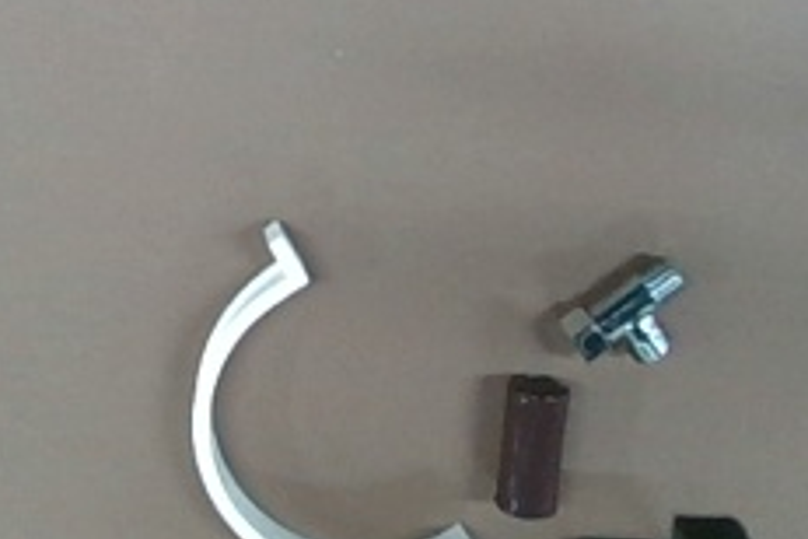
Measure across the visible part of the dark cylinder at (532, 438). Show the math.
Actual size ≈ 6.6 cm
Edges: (525, 517), (539, 377)
Size in pixels = √((539 − 525)² + (517 − 377)²) = 141 px
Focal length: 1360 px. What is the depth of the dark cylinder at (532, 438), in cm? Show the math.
Distance from the camera = focal length × actual size ÷ size in pixels = 1360 × 6.6 ÷ 141 = 63.7 cm
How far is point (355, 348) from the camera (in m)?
0.64
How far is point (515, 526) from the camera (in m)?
0.66
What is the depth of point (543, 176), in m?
0.63
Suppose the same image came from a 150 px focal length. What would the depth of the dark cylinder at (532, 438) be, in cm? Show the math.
Distance from the camera = focal length × actual size ÷ size in pixels = 150 × 6.6 ÷ 141 = 7.0 cm
